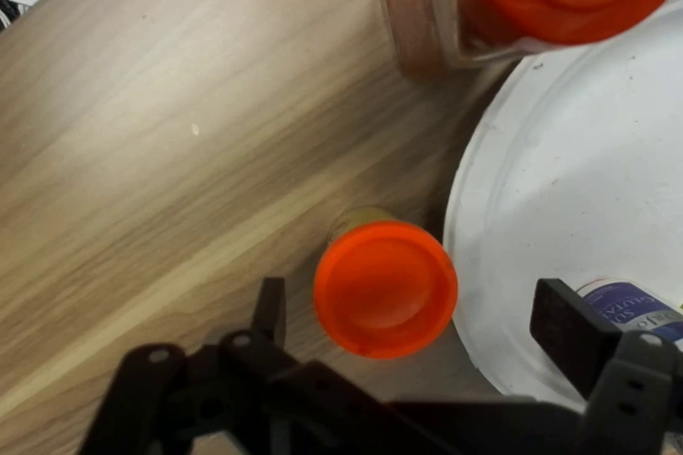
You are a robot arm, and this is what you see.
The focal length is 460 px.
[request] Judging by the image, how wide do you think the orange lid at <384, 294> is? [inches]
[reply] 2.0
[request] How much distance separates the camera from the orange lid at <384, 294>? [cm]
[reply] 16.6
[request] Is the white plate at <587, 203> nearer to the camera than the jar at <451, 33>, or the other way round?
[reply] jar
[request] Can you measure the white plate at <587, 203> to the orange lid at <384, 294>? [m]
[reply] 0.112
